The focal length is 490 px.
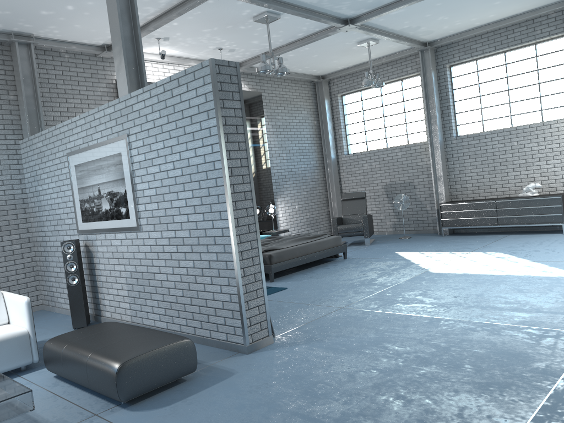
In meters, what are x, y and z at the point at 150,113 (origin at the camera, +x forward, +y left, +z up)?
(4.74, 1.28, 0.95)

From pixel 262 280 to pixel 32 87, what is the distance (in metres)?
5.05

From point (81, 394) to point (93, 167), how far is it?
2.78 m

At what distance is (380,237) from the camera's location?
1116 cm

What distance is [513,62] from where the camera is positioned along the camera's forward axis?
369 inches

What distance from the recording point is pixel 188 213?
4.50 meters

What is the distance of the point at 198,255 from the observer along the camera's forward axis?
14.7 feet

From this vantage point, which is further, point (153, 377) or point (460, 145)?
point (460, 145)

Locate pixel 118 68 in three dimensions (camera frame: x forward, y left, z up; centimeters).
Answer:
(510, 171, 150)

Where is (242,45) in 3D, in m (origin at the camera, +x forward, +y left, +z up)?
(8.81, 0.72, 2.98)

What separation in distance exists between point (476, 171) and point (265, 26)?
5.16 metres

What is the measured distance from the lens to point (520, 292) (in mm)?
5067

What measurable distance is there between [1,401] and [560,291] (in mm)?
4953

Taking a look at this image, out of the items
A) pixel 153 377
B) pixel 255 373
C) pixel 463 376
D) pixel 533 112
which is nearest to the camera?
pixel 463 376

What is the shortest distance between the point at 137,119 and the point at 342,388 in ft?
10.7

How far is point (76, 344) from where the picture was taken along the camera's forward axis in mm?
3821

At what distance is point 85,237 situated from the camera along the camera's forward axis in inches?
237

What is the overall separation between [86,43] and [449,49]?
22.8ft

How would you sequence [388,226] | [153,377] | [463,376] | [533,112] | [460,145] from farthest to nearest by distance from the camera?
[388,226] > [460,145] > [533,112] > [153,377] > [463,376]

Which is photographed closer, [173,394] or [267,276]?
[173,394]

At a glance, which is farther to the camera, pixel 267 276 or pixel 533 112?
pixel 533 112

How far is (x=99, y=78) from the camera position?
8083 mm

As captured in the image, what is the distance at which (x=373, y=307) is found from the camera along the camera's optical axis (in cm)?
519
